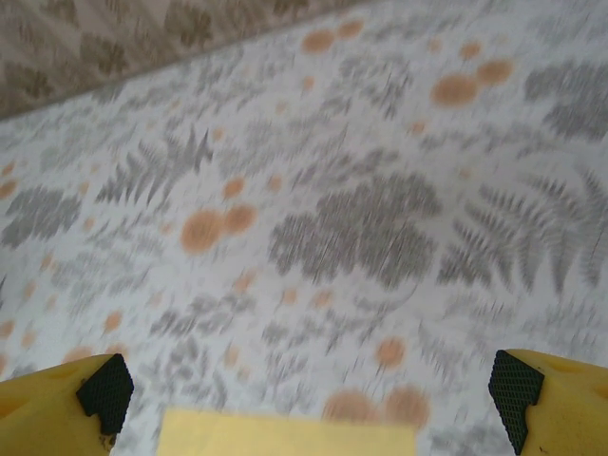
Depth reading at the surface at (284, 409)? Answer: 276 millimeters
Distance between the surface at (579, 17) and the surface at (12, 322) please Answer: 653 millimeters
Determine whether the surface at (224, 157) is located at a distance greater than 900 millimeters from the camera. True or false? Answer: false
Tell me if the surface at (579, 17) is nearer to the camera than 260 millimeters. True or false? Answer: false
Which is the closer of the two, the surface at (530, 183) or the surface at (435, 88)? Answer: the surface at (530, 183)
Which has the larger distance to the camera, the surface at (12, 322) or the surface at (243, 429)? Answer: the surface at (12, 322)
